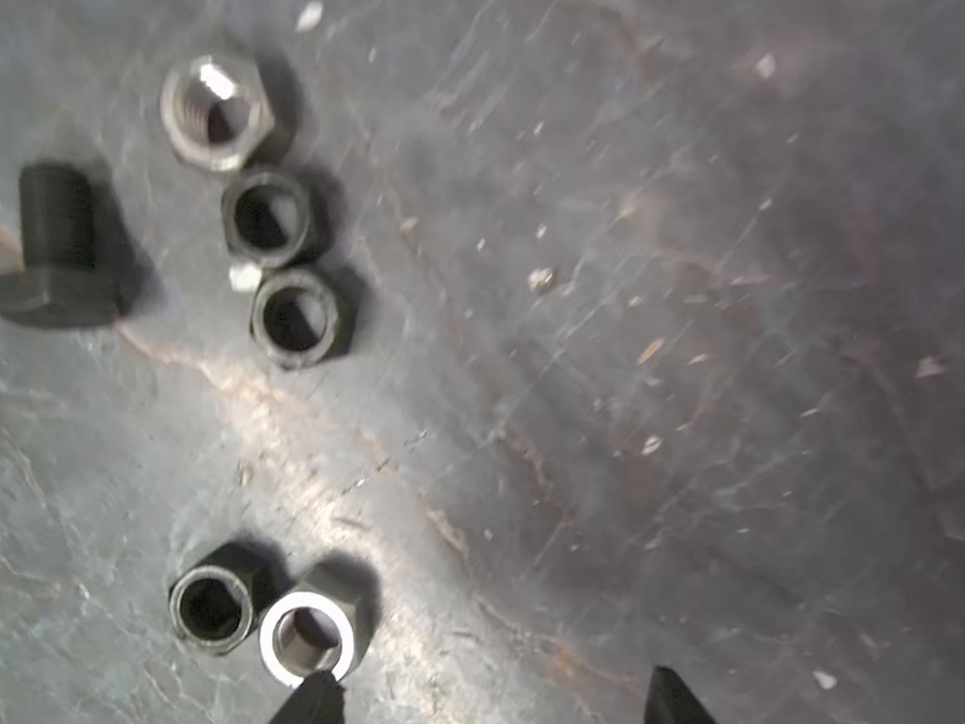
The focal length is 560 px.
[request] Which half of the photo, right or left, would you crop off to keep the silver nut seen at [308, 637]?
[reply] right
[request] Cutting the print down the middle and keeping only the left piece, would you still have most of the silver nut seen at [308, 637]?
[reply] yes
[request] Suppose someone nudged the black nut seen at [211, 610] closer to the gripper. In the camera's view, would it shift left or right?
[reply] right
